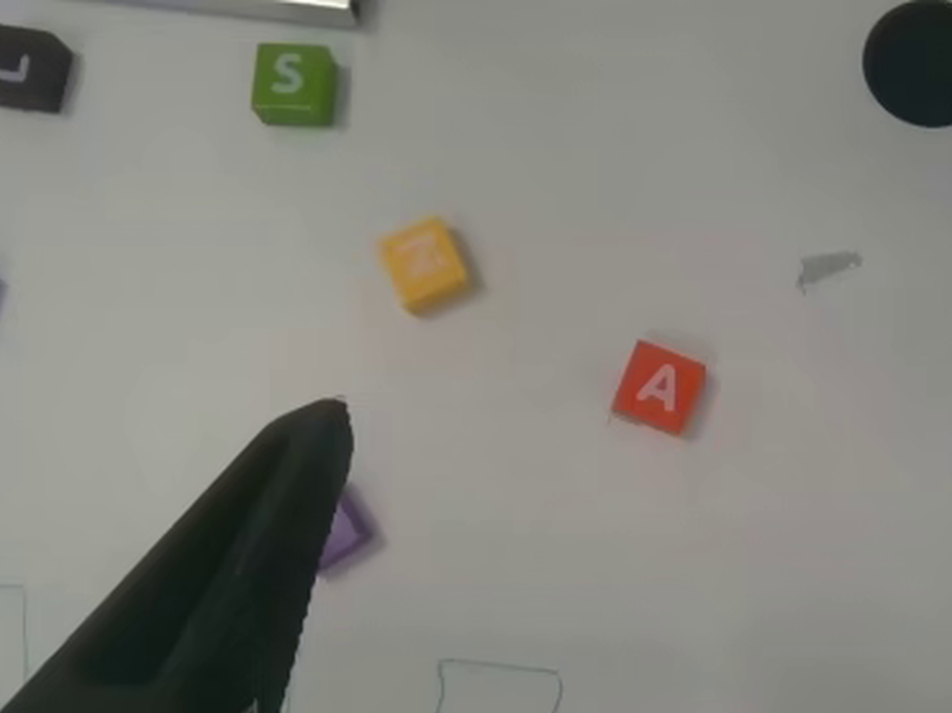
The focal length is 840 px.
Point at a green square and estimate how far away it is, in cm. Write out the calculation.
Position in the image: (293, 93)
Endpoints: (255, 84), (334, 84)
Apparent span = 334 - 255 = 79 px
Actual span ≈ 3.3 cm
Depth = focal length × actual span / apparent span = 840 × 3.3 / 79 = 35.1 cm
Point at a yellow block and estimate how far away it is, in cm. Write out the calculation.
Position in the image: (424, 265)
Endpoints: (408, 230), (443, 301)
Apparent span = √((443 - 408)² + (301 - 230)²) = 79 px
Actual span ≈ 3.3 cm
Depth = focal length × actual span / apparent span = 840 × 3.3 / 79 = 35.1 cm
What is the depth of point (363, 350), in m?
0.35
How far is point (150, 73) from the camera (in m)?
0.37
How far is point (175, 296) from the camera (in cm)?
35.6
